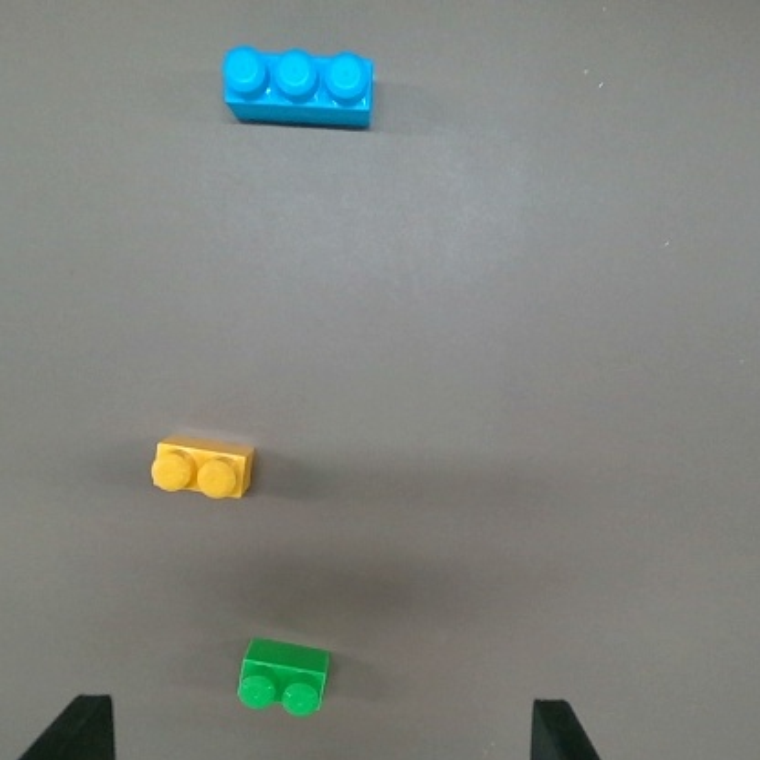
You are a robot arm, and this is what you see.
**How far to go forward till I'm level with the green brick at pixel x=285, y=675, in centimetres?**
35.0 centimetres

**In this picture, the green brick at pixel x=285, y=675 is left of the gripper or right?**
left

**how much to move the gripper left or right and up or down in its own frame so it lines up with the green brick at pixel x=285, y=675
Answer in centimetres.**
left 5.4 centimetres, then down 13.9 centimetres

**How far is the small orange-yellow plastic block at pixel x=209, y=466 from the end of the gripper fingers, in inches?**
13.3 inches

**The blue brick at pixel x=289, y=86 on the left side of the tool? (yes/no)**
yes

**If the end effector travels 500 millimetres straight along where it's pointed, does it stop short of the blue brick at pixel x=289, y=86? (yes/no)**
no

